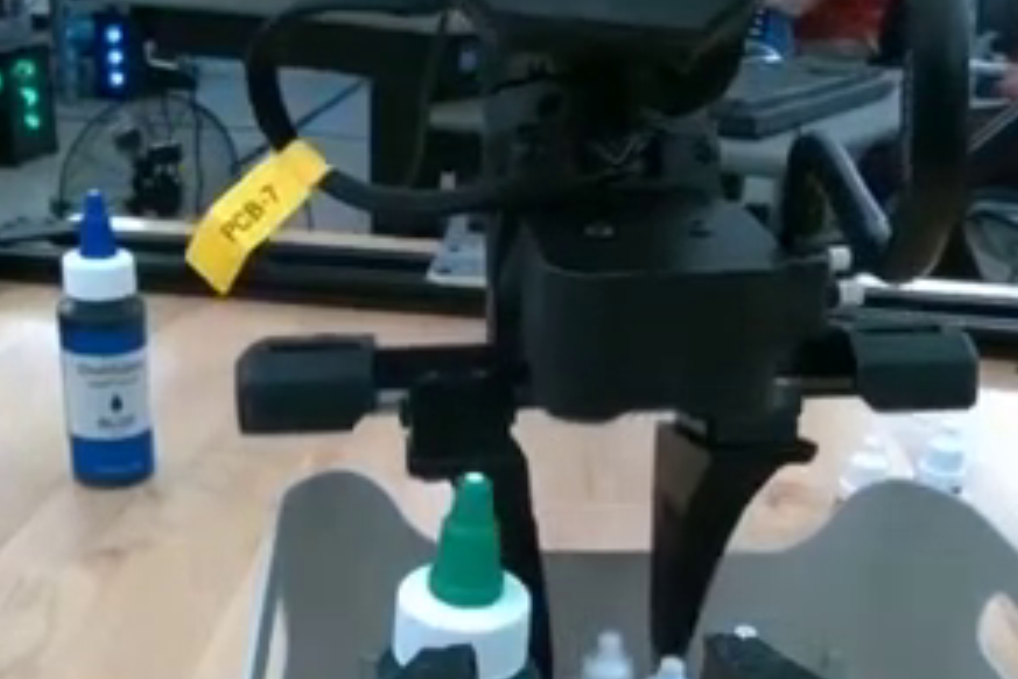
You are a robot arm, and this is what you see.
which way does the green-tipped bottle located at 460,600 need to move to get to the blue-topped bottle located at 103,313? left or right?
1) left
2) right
1

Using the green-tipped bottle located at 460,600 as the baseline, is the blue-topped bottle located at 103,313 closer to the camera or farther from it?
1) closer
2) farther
2

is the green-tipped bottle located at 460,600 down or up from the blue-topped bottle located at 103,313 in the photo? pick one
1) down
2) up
1

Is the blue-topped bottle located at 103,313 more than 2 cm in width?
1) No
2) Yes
2

